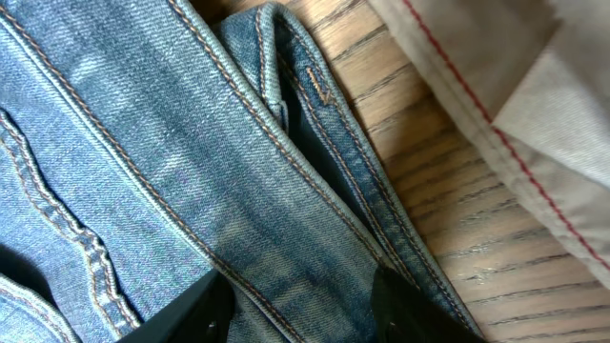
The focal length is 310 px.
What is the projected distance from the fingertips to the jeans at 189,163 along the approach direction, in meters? 0.007
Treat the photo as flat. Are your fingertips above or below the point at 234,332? above
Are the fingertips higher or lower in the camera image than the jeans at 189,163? lower
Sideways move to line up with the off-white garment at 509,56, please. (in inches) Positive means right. +1.8
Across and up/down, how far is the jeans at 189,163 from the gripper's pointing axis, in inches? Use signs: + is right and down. [-1.2, -1.5]
